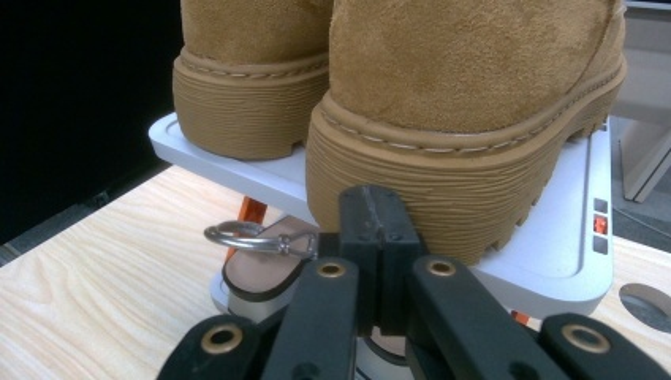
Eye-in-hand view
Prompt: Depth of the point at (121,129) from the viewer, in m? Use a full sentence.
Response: Relative to the camera, the point at (121,129) sits at a depth of 1.193 m.

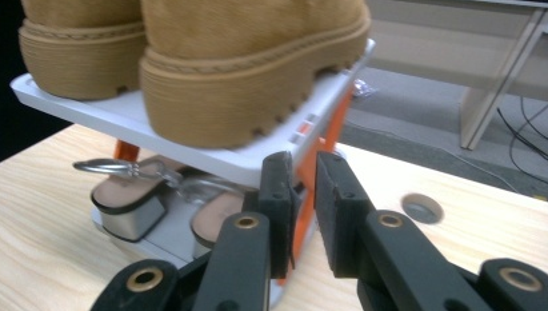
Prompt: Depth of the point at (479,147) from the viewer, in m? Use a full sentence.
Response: Relative to the camera, the point at (479,147) sits at a depth of 1.434 m.

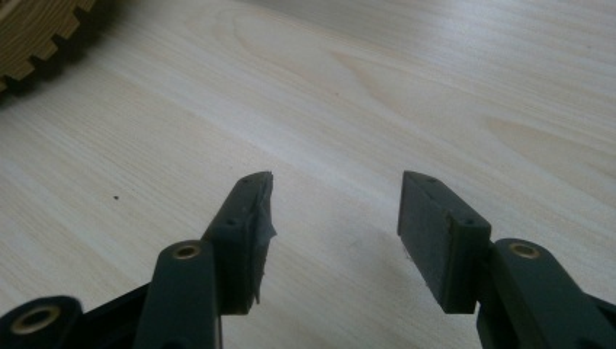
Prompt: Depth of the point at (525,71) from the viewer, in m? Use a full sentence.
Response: Relative to the camera, the point at (525,71) sits at a depth of 0.159 m.

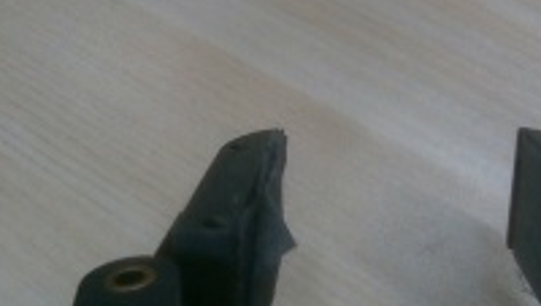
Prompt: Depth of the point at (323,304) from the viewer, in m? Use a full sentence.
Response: Relative to the camera, the point at (323,304) sits at a depth of 0.129 m.

